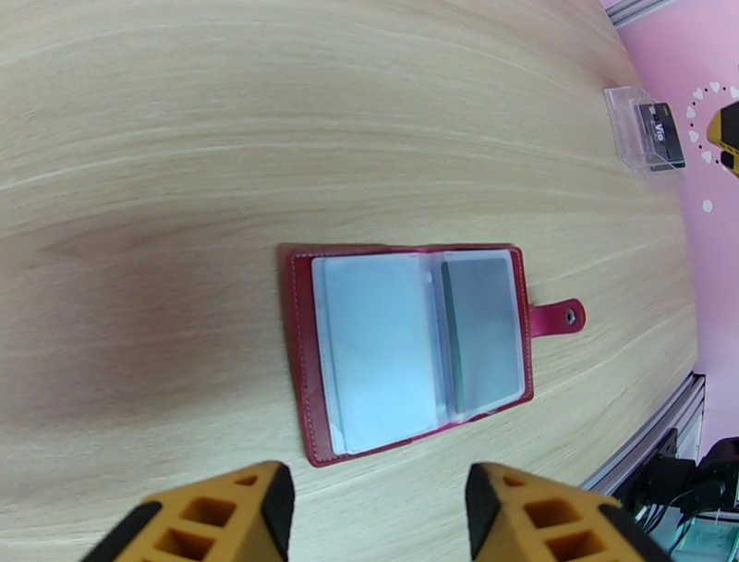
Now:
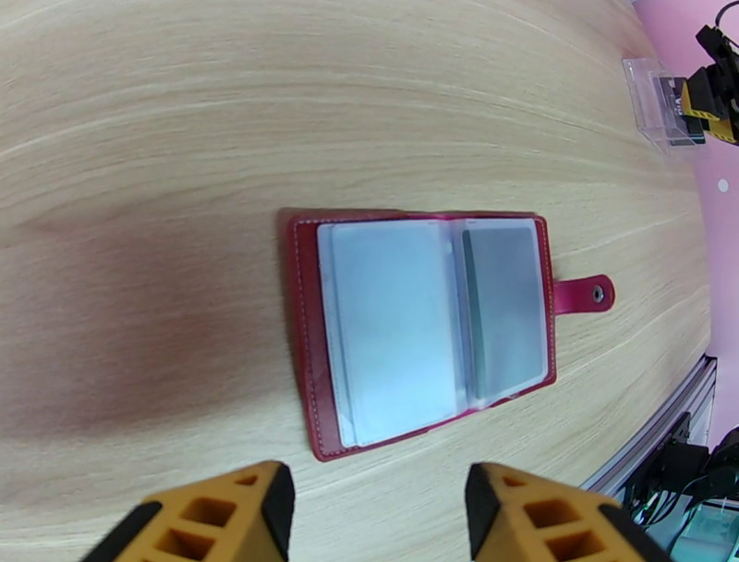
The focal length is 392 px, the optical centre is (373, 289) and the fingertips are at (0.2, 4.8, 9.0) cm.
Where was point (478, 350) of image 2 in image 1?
[457, 369]
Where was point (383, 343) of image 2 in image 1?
[370, 362]
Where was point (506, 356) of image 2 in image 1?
[483, 375]
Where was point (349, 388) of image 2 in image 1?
[340, 401]
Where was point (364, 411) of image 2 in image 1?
[353, 422]
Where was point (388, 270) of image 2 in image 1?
[374, 298]
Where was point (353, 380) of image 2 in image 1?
[343, 394]
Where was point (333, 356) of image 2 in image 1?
[325, 373]
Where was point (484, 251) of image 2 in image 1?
[461, 281]
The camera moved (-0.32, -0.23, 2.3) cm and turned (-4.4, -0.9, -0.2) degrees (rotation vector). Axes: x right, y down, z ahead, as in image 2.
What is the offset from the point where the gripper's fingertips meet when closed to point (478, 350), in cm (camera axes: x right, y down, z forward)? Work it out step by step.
In image 1: (457, 369)
Lens distortion: small, but there's too little parallax to triangulate reliably
Depth by eye: about 18.8 cm
Right of the camera: about 5.2 cm
Down from the camera: about 3.1 cm
Offset = (right, down, depth) - fingertips = (5.2, 3.1, 18.8) - (0.2, 4.8, 9.0) = (5.0, -1.7, 9.8) cm
Between the fingers? no
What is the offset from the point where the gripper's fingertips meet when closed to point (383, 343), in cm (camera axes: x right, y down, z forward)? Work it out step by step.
In image 1: (370, 362)
Lens distortion: small
Corrected for the turn = (370, 362) rotated by (4.4, 0.9, 0.2) degrees = (376, 331)
Parallax in y = 331 - 343 = -12 px
Pixels from centre = 331 - 289 = 42 px
Depth = (focal length * move down - pixels from centre * move ahead) / parallax = (392 * (-0.23) - 42 * 2.3) / (-12) = (-90.16 - 96.6) / (-12) = -186.76 / (-12) = 15.6 cm
Right of the camera = (x - centre x) * depth / focal length = (383 - 373) * 15.6 / 392 = 0.4 cm
Down from the camera = (y - centre y) * depth / focal length = (343 - 289) * 15.6 / 392 = 2.1 cm
Offset = (right, down, depth) - fingertips = (0.4, 2.1, 15.6) - (0.2, 4.8, 9.0) = (0.2, -2.7, 6.6) cm
Between the fingers? no
